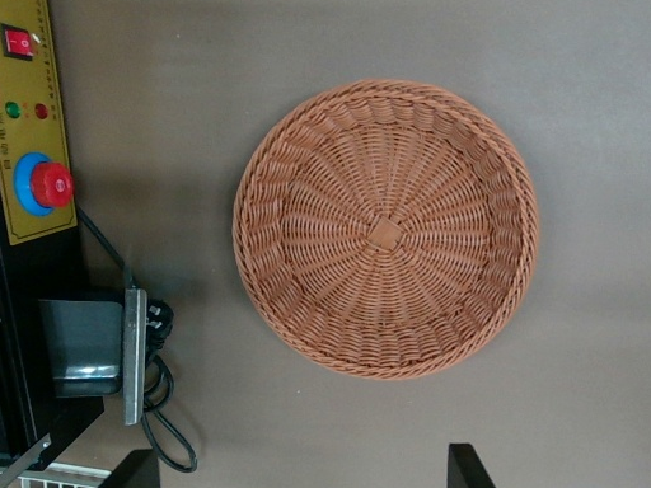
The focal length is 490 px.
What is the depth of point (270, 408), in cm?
59.7
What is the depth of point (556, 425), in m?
0.591
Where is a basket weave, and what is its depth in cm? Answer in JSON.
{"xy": [387, 215], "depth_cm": 50.2}
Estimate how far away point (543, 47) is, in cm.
46.8
